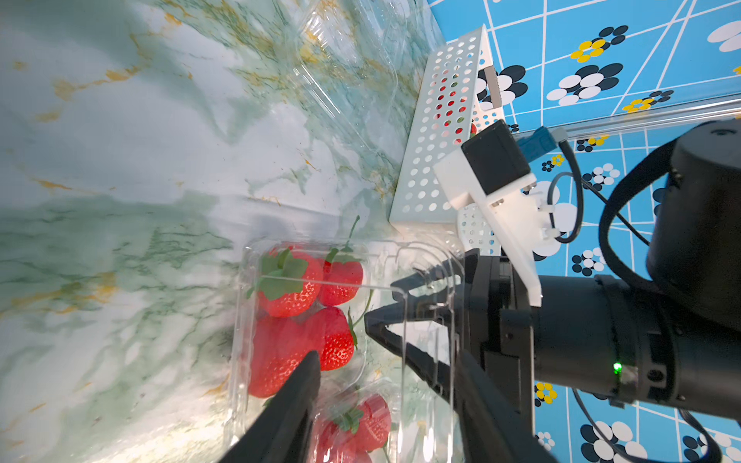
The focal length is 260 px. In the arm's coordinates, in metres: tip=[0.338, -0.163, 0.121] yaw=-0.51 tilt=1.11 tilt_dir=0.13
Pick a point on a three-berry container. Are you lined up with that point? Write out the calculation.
Three-berry container: at (312, 285)
Spot straight below the gripper: (227, 320)
Gap right in the picture ~ 0.034 m
Gap up in the picture ~ 0.018 m
Picture right, in the arm's axes = (cos(yaw), sin(yaw)) = (cos(-0.51), sin(-0.51)) = (0.873, -0.488)
Picture up, in the arm's axes = (-sin(yaw), cos(yaw)) = (0.488, 0.873)
Move = gap right * picture right + gap up * picture up = 0.034 * (0.873, -0.488) + 0.018 * (0.488, 0.873) = (0.038, -0.001) m
New position = tip + move = (0.338, -0.163) + (0.038, -0.001) = (0.376, -0.164) m
Length of the move = sqrt(0.038**2 + (-0.001)**2) = 0.038 m
Lined up (within 0.02 m)? 0.038 >= 0.02, so no
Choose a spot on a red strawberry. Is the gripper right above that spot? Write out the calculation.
Red strawberry: at (371, 436)
Spot straight below the gripper: (227, 320)
Gap right in the picture ~ 0.092 m
Gap up in the picture ~ -0.097 m
Picture right, in the arm's axes = (cos(yaw), sin(yaw)) = (cos(-0.51), sin(-0.51)) = (0.873, -0.488)
Picture up, in the arm's axes = (-sin(yaw), cos(yaw)) = (0.488, 0.873)
Move = gap right * picture right + gap up * picture up = 0.092 * (0.873, -0.488) + (-0.097) * (0.488, 0.873) = (0.033, -0.130) m
New position = tip + move = (0.338, -0.163) + (0.033, -0.130) = (0.371, -0.293) m
Length of the move = sqrt(0.033**2 + (-0.130)**2) = 0.134 m
Lined up (within 0.02 m)? 0.134 >= 0.02, so no
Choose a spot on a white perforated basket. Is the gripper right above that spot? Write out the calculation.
White perforated basket: at (449, 108)
Spot straight below the gripper: (227, 320)
Gap right in the picture ~ 0.216 m
Gap up in the picture ~ 0.194 m
Picture right, in the arm's axes = (cos(yaw), sin(yaw)) = (cos(-0.51), sin(-0.51)) = (0.873, -0.488)
Picture up, in the arm's axes = (-sin(yaw), cos(yaw)) = (0.488, 0.873)
Move = gap right * picture right + gap up * picture up = 0.216 * (0.873, -0.488) + 0.194 * (0.488, 0.873) = (0.283, 0.064) m
New position = tip + move = (0.338, -0.163) + (0.283, 0.064) = (0.621, -0.099) m
Length of the move = sqrt(0.283**2 + 0.064**2) = 0.290 m
Lined up (within 0.02 m)? 0.290 >= 0.02, so no
